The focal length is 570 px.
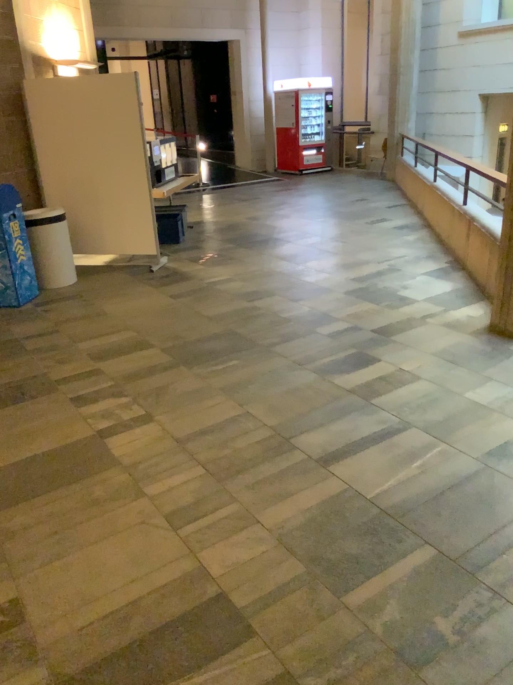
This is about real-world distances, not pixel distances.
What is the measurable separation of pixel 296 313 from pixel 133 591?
2.92 meters

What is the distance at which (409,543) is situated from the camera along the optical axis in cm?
218

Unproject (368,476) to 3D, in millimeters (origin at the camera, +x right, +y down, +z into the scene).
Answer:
(516, 642, 2582)

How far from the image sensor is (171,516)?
240cm

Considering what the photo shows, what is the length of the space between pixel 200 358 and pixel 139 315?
1.11 metres

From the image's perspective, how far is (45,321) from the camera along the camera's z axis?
4.78 meters

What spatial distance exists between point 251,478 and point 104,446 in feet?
2.69

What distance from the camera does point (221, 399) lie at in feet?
10.9

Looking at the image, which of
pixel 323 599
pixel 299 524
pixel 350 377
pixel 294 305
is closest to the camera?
pixel 323 599

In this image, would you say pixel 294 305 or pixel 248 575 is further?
pixel 294 305

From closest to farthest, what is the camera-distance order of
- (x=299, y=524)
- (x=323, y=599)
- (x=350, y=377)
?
1. (x=323, y=599)
2. (x=299, y=524)
3. (x=350, y=377)

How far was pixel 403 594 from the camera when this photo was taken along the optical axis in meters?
1.95

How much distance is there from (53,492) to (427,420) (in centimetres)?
189

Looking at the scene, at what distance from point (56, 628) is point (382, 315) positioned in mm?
3247

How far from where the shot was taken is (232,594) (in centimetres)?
199

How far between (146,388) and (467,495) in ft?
6.38

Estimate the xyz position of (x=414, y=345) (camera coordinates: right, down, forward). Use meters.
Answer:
(1.09, 0.07, 3.89)

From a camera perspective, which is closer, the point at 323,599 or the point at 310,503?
the point at 323,599

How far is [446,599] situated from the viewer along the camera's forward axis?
6.32 feet

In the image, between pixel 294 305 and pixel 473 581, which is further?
pixel 294 305

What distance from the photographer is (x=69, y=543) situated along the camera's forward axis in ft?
7.43

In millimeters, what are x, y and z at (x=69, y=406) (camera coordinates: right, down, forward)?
(-1092, 421, 3334)

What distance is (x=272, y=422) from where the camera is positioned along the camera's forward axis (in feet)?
10.0
